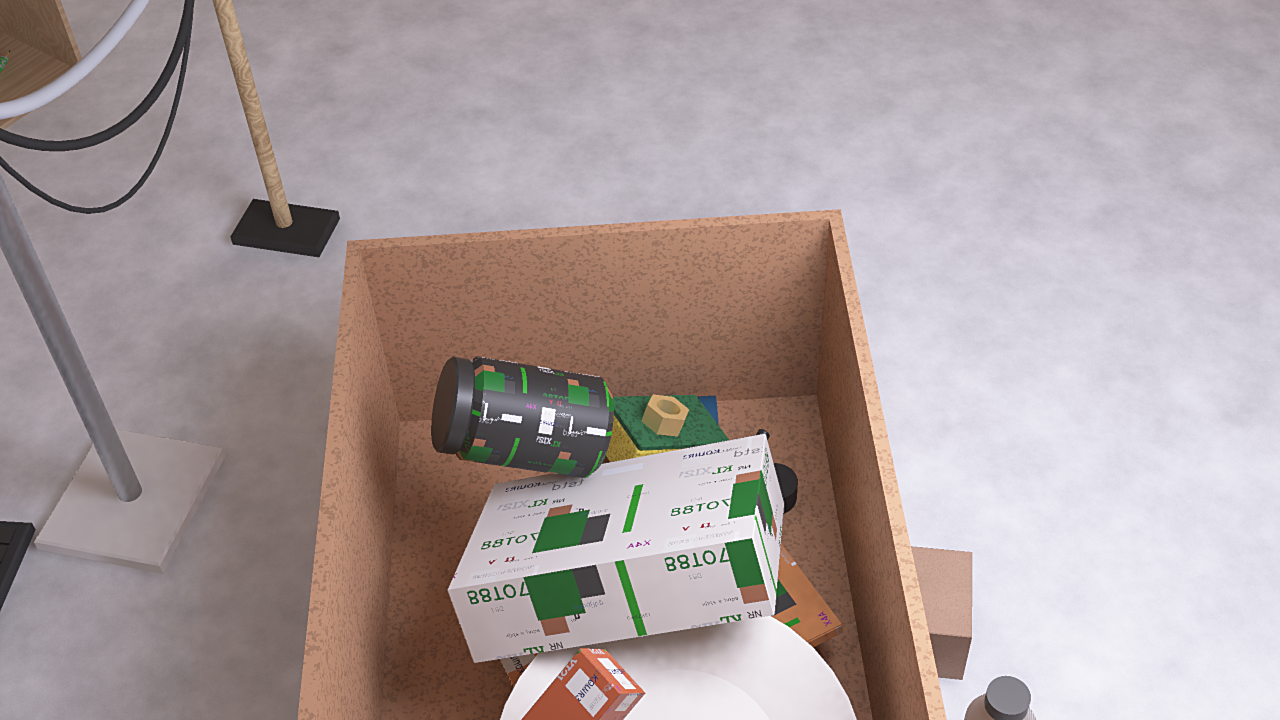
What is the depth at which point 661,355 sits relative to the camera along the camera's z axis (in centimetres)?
136.7

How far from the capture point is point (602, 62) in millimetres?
1764

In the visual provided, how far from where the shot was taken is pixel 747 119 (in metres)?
1.688

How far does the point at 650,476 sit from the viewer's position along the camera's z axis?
1169 millimetres

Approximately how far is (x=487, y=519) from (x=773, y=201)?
0.567m

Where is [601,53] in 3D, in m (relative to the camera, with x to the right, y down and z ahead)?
(-0.044, -0.349, 1.775)

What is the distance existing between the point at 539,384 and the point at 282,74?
0.782 metres

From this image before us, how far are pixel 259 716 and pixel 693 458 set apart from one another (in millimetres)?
398

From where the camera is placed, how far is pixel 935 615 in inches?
46.72

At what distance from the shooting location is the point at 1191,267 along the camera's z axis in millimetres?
1513

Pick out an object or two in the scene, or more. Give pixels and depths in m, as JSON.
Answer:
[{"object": "box", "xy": [623, 551], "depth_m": 1.074}, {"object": "nut", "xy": [665, 415], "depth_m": 1.252}]

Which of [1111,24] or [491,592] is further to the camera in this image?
[1111,24]

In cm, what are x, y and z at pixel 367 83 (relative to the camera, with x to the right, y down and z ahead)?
(-30.6, -31.1, 175.4)

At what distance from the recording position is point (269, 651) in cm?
126.0

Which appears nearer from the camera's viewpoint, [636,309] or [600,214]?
[636,309]

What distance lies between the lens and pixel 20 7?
5.795ft

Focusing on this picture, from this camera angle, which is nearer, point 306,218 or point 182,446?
point 182,446

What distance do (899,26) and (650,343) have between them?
63.8 cm
